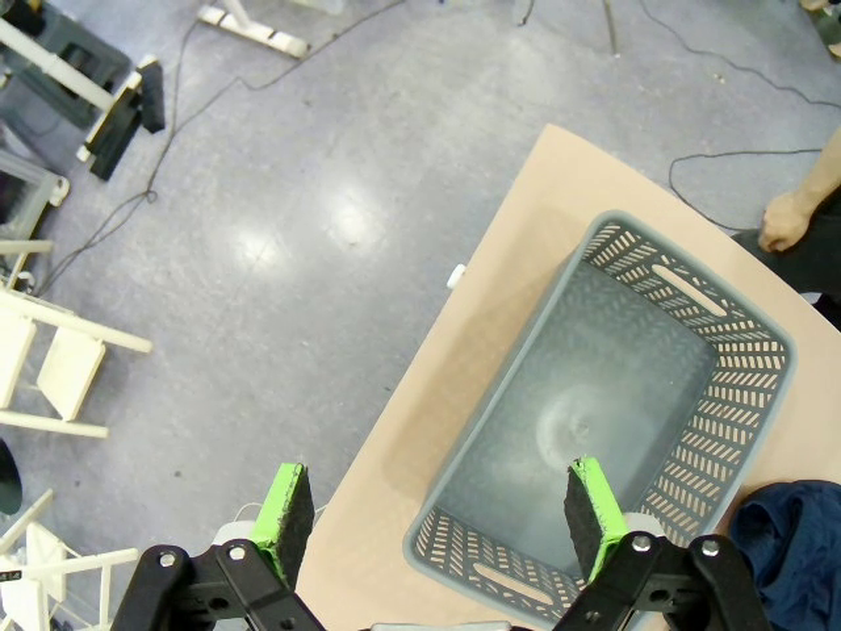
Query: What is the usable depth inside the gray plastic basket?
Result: 4.8 in
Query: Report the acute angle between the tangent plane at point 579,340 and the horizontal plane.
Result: 1°
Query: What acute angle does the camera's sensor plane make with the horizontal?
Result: 4°
